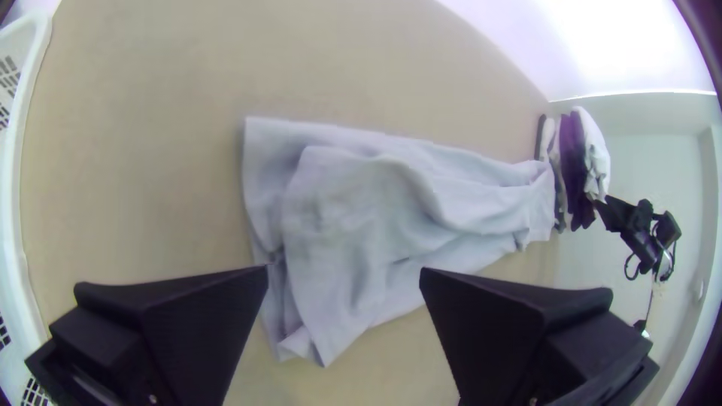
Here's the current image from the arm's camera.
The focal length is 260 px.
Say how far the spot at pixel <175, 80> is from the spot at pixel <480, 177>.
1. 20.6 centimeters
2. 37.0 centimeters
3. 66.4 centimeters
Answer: 2.
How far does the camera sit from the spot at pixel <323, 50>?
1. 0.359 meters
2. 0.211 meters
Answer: 2.
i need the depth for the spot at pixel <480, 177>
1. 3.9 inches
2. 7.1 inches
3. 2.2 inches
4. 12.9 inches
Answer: 4.
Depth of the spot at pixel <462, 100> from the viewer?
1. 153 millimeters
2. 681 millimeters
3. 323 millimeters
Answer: 3.
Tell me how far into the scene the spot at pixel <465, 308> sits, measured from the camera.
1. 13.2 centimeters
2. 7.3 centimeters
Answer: 2.
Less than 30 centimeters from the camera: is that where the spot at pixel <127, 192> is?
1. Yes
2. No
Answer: 1.
